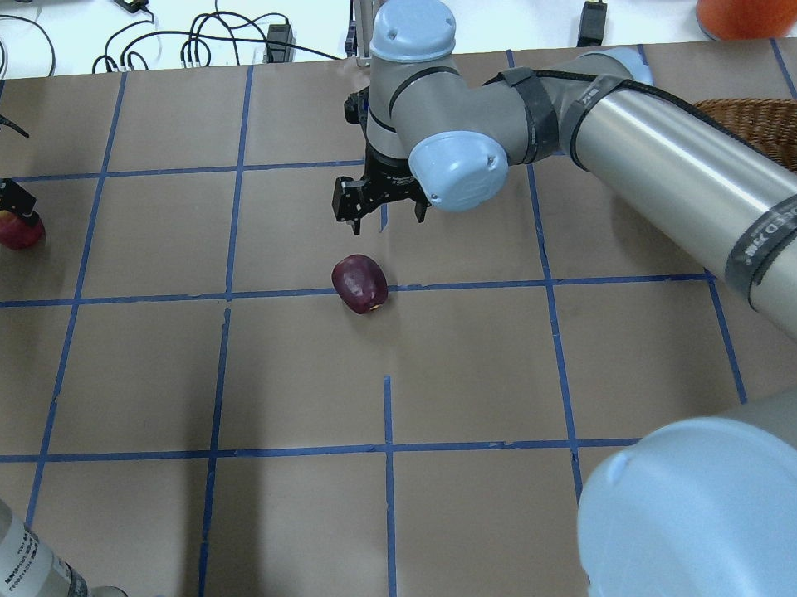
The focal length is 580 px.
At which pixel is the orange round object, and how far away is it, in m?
(728, 20), 1.102 m
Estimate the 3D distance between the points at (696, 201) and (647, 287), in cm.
53.2
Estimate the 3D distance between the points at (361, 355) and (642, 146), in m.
0.51
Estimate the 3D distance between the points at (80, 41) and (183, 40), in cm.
24.5
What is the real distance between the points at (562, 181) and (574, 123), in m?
0.49
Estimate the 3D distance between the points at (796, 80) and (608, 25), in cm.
35.5
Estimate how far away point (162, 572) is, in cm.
73.9
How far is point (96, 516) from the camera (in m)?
0.77
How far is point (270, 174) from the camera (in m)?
0.99
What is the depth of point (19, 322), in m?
0.90
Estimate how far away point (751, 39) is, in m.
1.05
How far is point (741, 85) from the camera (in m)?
1.00
